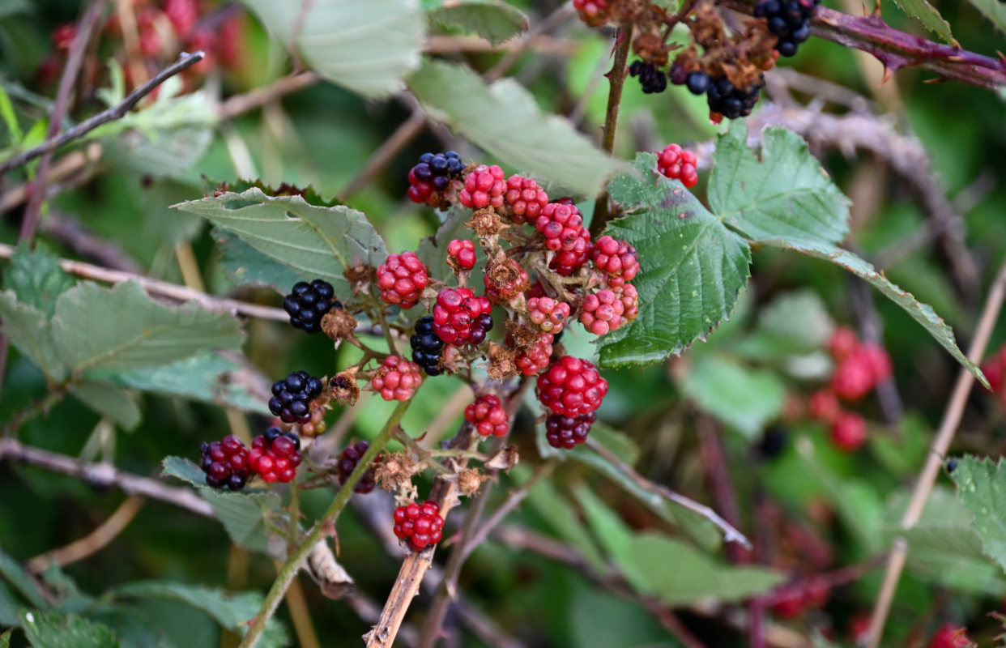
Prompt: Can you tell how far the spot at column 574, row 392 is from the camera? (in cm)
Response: Roughly 26.0 cm from the viewpoint.

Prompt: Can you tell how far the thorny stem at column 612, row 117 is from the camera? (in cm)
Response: Roughly 26.2 cm from the viewpoint.

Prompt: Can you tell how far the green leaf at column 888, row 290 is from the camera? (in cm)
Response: Roughly 26.8 cm from the viewpoint.

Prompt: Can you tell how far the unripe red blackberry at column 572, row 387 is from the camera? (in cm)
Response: Roughly 26.0 cm from the viewpoint.

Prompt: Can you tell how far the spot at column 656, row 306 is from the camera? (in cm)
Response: Roughly 27.5 cm from the viewpoint.

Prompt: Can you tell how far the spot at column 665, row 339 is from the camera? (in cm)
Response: Roughly 27.0 cm from the viewpoint.

